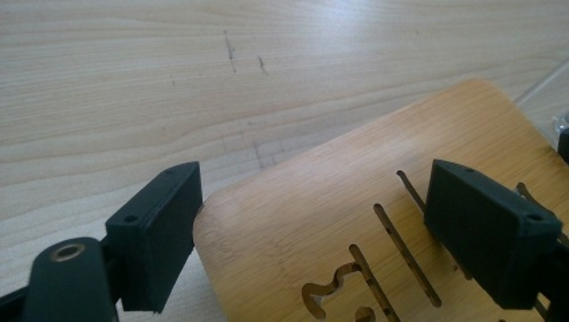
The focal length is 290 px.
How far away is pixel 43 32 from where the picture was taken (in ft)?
0.648

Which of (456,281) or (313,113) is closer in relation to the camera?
(456,281)

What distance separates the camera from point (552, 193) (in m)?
0.101

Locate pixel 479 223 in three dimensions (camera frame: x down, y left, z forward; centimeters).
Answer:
(1.4, -4.5, 6.7)

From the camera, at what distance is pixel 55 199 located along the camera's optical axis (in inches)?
6.01

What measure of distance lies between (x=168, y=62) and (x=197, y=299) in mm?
154

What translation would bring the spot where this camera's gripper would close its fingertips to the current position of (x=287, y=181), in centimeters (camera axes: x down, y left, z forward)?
(-0.1, 0.9, -2.3)

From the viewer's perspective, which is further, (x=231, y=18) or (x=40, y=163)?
(x=231, y=18)

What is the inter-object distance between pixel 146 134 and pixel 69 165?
0.044 meters

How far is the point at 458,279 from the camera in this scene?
8.4 centimetres

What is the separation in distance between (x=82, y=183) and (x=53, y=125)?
0.143 feet

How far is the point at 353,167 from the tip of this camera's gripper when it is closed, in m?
0.024

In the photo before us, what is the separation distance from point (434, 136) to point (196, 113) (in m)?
0.141

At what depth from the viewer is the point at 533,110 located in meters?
0.223

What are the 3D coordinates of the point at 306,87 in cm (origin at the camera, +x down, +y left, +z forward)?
(-5.3, -1.5, 21.0)

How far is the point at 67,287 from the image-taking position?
5.0cm

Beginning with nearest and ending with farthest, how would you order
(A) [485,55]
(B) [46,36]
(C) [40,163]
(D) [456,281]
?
1. (D) [456,281]
2. (C) [40,163]
3. (B) [46,36]
4. (A) [485,55]

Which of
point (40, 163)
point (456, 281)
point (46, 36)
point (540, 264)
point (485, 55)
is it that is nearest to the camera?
point (540, 264)

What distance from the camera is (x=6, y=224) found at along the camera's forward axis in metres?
0.144

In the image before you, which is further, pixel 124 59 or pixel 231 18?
pixel 231 18

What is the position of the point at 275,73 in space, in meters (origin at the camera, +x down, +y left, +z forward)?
(-0.064, 0.007, 0.212)

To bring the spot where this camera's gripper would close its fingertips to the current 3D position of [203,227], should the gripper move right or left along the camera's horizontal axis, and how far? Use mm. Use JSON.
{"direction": "left", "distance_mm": 33}

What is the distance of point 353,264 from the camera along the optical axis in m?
0.085

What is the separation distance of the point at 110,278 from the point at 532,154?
13.7cm

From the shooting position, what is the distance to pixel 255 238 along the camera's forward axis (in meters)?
0.085

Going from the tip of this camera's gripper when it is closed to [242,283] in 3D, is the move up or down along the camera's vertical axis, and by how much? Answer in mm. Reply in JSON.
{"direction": "down", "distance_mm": 27}

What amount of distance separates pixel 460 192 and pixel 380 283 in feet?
0.109
